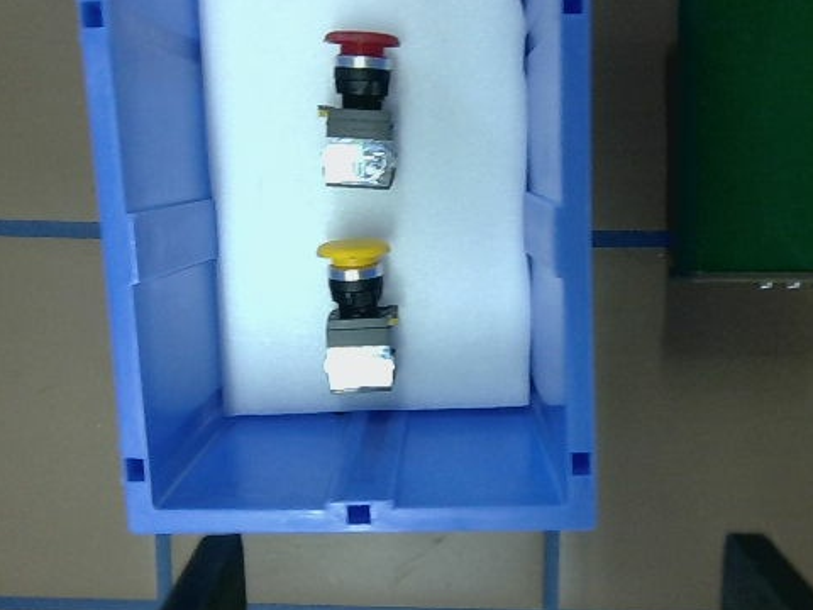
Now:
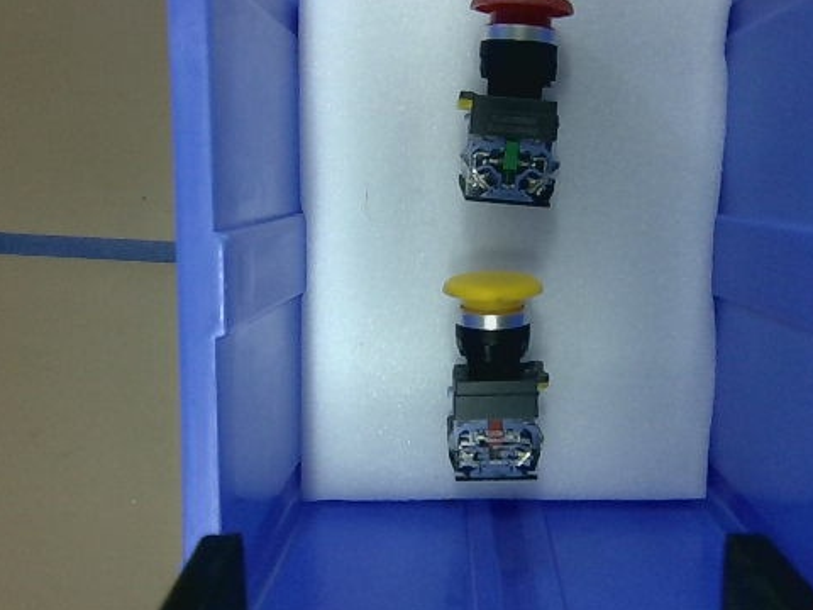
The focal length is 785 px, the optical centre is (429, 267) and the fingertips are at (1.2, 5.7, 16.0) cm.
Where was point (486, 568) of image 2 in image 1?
[352, 453]
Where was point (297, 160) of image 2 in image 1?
[202, 157]
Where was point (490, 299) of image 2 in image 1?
[349, 258]
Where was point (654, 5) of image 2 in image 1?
[468, 35]
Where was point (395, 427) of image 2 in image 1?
[292, 358]
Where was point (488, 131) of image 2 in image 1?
[340, 134]
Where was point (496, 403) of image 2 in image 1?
[357, 335]
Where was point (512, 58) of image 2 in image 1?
[356, 80]
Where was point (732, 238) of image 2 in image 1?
[530, 209]
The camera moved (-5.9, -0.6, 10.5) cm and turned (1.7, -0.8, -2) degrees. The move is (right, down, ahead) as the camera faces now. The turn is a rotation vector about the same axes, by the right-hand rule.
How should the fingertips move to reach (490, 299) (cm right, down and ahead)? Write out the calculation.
Same point in image 1: (349, 258)
Lens distortion: small
Without the rotation = (349, 258) rotated by (-1.7, 0.8, 2) degrees = (360, 279)
Disparity in x = 360 - 490 = -130 px
Pixels from centre = 360 - 429 = -69 px
Depth = (focal length * move right - pixels from centre * move ahead) / disparity = (785 * (-5.9) - (-69) * 10.5) / (-130) = (-4631.5 - (-724.5)) / (-130) = -3907 / (-130) = 30.1 cm
Right of the camera = (x - centre x) * depth / focal length = (490 - 429) * 30.1 / 785 = 2.3 cm
Down from the camera = (y - centre y) * depth / focal length = (299 - 267) * 30.1 / 785 = 1.2 cm
From the fingertips = (right, down, depth) - fingertips = (2.3, 1.2, 30.1) - (1.2, 5.7, 16.0) = (1.1, -4.5, 14.1) cm
Between the fingers? no
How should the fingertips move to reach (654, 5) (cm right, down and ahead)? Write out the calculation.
Same point in image 1: (468, 35)
Lens distortion: small
Without the rotation = (468, 35) rotated by (-1.7, 0.8, 2) degrees = (486, 62)
Disparity in x = 486 - 654 = -168 px
Pixels from centre = 486 - 429 = 57 px
Depth = (focal length * move right - pixels from centre * move ahead) / disparity = (785 * (-5.9) - 57 * 10.5) / (-168) = (-4631.5 - 598.5) / (-168) = -5230 / (-168) = 31.1 cm
Right of the camera = (x - centre x) * depth / focal length = (654 - 429) * 31.1 / 785 = 8.9 cm
Down from the camera = (y - centre y) * depth / focal length = (5 - 267) * 31.1 / 785 = -10.4 cm
From the fingertips = (right, down, depth) - fingertips = (8.9, -10.4, 31.1) - (1.2, 5.7, 16.0) = (7.7, -16.1, 15.1) cm
Between the fingers? no
